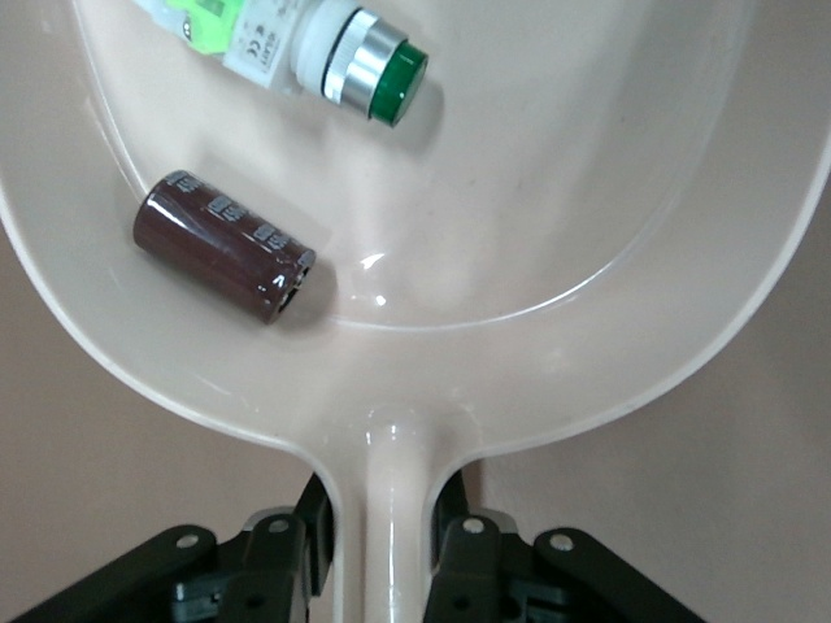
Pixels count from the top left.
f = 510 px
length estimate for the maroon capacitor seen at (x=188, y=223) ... 0.055 metres
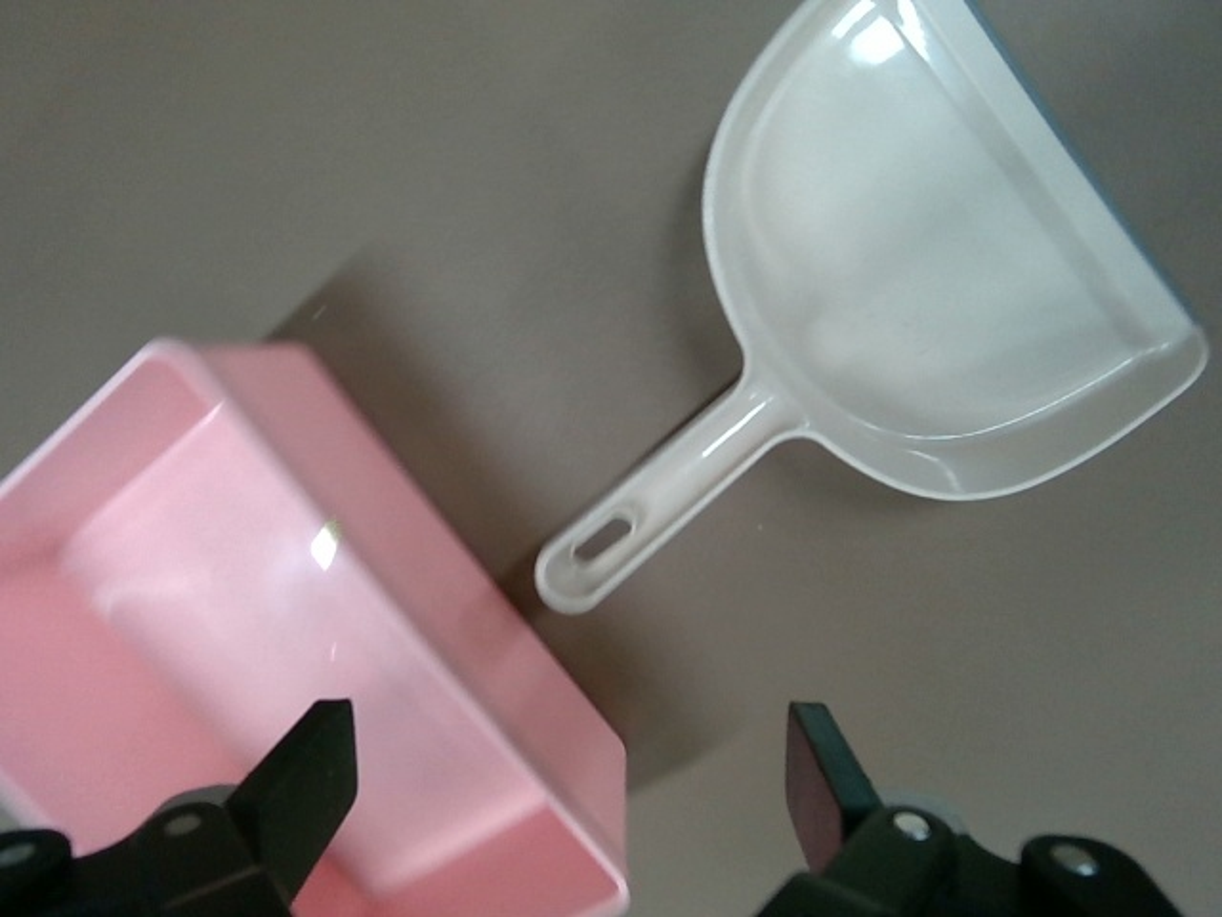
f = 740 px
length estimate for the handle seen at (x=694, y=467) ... 0.140 metres
